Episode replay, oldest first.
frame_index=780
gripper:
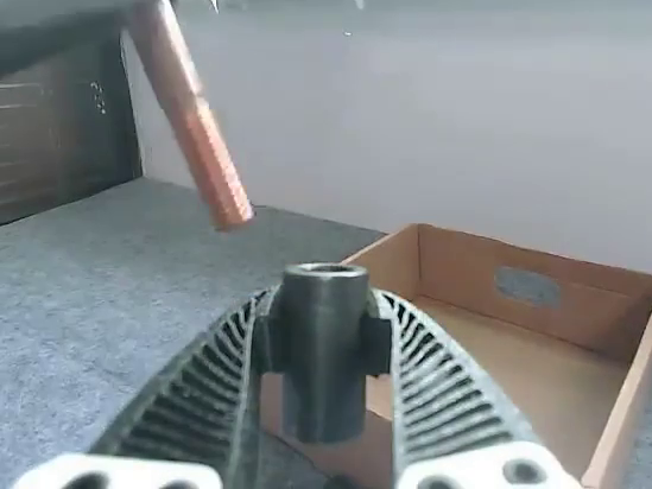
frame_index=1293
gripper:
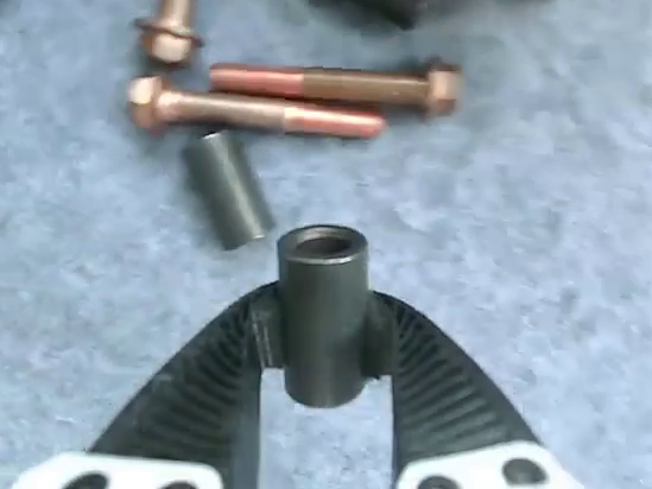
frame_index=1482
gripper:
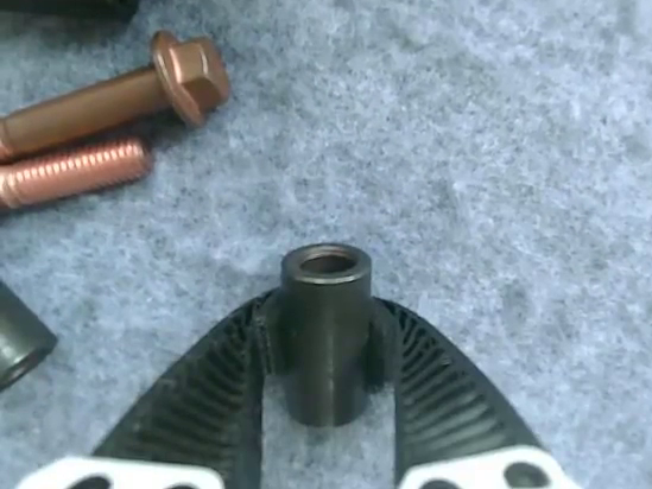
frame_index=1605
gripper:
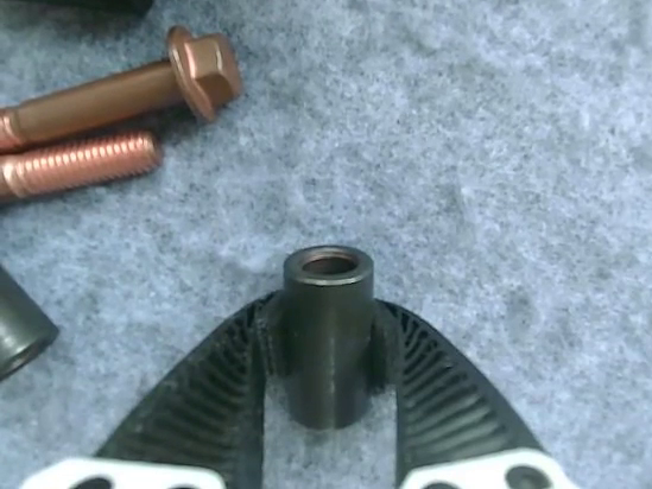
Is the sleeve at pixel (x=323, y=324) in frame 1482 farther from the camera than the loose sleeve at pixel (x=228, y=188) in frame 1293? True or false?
false
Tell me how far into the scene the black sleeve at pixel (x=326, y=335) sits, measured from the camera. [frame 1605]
4.1 in
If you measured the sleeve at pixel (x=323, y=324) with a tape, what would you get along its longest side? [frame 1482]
1.5 in
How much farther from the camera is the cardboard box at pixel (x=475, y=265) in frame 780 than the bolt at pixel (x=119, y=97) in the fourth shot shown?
12.2 in
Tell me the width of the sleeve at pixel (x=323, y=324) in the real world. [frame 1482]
0.9 in
